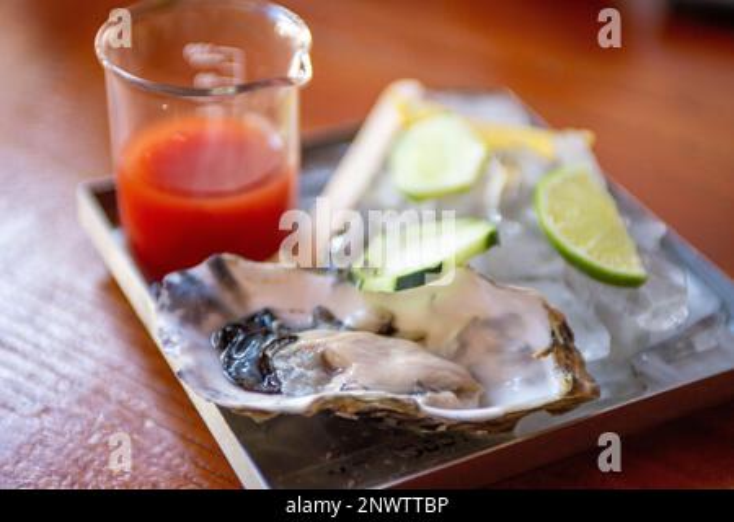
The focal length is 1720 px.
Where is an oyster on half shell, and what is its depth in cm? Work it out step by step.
Pixel: (369, 346)
Edge pixels: (157, 323), (584, 369)
Size in the image = sqrt((584 - 157)^2 + (369 - 323)^2) = 429 px
Actual size ≈ 10.7 cm
Depth = focal length * actual size / size in the image = 1720 * 10.7 / 429 = 42.9 cm
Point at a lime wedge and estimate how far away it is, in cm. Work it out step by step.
Pixel: (588, 227)
Edge pixels: (547, 175), (635, 286)
Size in the image = sqrt((635 - 547)^2 + (286 - 175)^2) = 142 px
Actual size ≈ 3.9 cm
Depth = focal length * actual size / size in the image = 1720 * 3.9 / 142 = 47.2 cm
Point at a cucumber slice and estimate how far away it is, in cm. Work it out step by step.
Pixel: (421, 253)
Edge pixels: (353, 276), (495, 229)
Size in the image = sqrt((495 - 353)^2 + (276 - 229)^2) = 150 px
Actual size ≈ 4.0 cm
Depth = focal length * actual size / size in the image = 1720 * 4.0 / 150 = 45.9 cm
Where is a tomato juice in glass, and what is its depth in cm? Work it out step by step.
Pixel: (204, 191)
Edge pixels: (121, 214), (294, 167)
Size in the image = sqrt((294 - 121)^2 + (214 - 167)^2) = 179 px
Actual size ≈ 4.9 cm
Depth = focal length * actual size / size in the image = 1720 * 4.9 / 179 = 47.1 cm
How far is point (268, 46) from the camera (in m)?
0.498
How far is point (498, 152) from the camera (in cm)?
52.0
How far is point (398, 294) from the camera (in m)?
0.438
